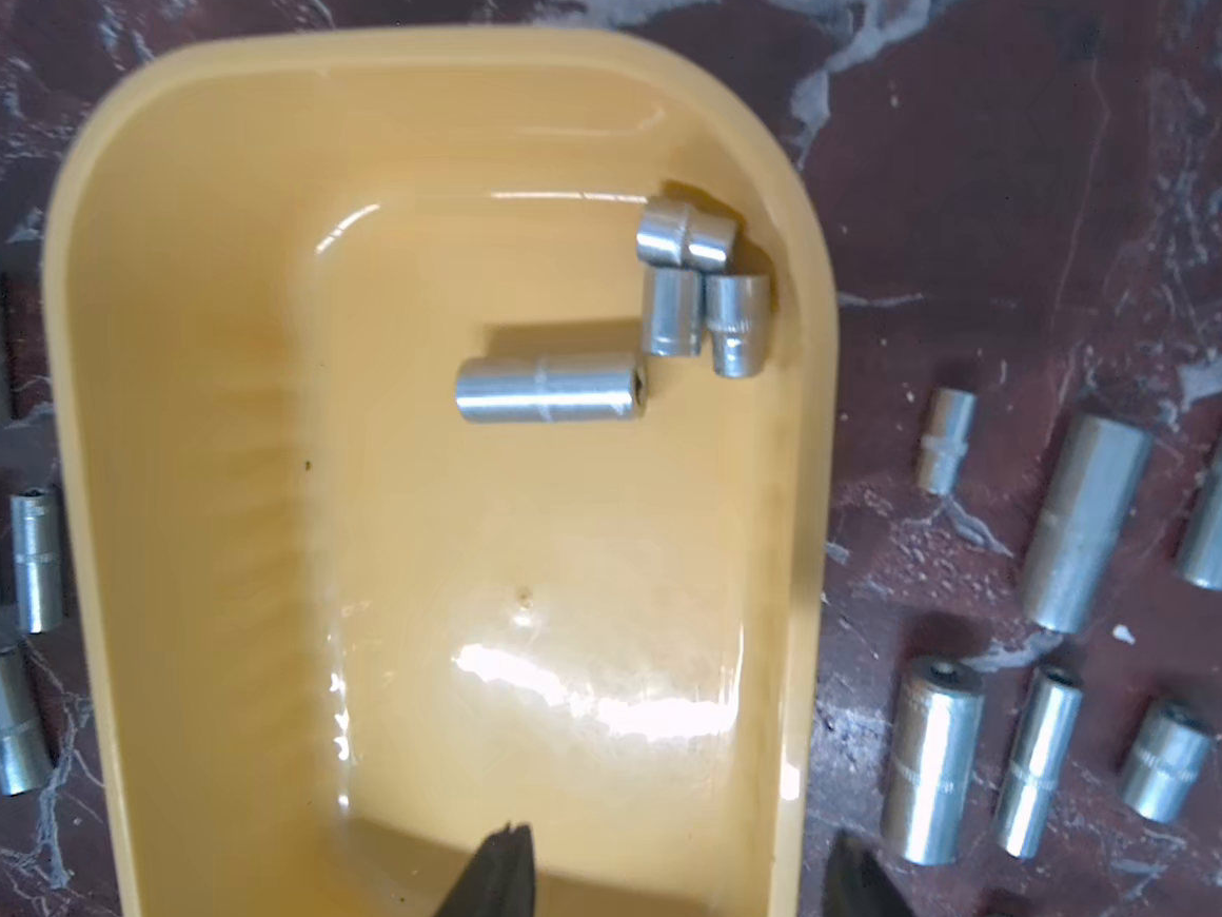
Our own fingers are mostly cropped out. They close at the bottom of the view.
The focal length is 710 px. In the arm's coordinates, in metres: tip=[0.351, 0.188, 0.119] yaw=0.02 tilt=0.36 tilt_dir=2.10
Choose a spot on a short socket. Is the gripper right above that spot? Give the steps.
Short socket: at (1173, 744)
Going straight down, the gripper lands at: (742, 603)
Error right in the picture ≈ 0.107 m
Error up in the picture ≈ -0.023 m
Picture right, in the arm's axes = (cos(yaw), sin(yaw)) = (cos(0.02), sin(0.02)) = (1.000, 0.020)
Picture up, in the arm's axes = (-sin(yaw), cos(yaw)) = (-0.020, 1.000)
Move = error right × picture right + error up × picture up = 0.107 × (1.000, 0.020) + (-0.023) × (-0.020, 1.000) = (0.107, -0.021) m
Target = tip + move = (0.351, 0.188) + (0.107, -0.021) = (0.458, 0.167) m
Length of the move = √(0.107² + (-0.021)²) = 0.109 m
Lined up (within 0.02 m)? 0.109 ≥ 0.02, so no
